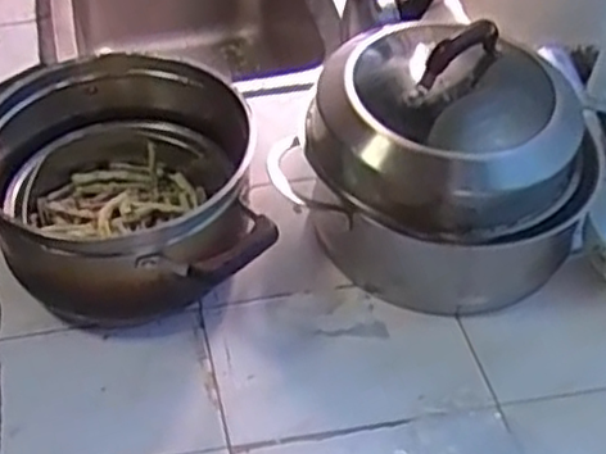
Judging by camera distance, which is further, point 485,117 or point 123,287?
point 485,117

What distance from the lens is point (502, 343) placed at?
768 mm

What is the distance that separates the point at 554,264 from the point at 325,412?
0.810ft

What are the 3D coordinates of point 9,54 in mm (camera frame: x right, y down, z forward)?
(-356, -212, 1034)

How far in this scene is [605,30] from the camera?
86.3 centimetres

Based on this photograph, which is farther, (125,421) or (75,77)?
(75,77)

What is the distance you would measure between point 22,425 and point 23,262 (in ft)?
0.439

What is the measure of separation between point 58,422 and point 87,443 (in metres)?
0.032

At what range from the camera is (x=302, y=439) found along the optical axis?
686 millimetres

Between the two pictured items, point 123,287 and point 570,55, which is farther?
point 570,55

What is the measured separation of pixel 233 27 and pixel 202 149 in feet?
1.972

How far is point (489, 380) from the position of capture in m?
0.738

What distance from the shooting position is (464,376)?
734 millimetres

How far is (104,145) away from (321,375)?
31.3 centimetres

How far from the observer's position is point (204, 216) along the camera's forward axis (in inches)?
26.53

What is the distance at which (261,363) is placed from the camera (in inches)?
28.78

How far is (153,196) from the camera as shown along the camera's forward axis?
0.805m

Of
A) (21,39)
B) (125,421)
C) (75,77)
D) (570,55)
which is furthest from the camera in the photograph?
(21,39)

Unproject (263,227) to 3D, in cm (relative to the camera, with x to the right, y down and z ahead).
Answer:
(-3.1, 0.1, 67.8)

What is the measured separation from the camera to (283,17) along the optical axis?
136.3cm

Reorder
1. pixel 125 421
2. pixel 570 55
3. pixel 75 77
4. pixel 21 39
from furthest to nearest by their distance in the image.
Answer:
1. pixel 21 39
2. pixel 570 55
3. pixel 75 77
4. pixel 125 421

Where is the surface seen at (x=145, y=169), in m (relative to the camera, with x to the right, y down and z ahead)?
(-0.154, -0.056, 0.845)

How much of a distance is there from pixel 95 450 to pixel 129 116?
0.332 metres
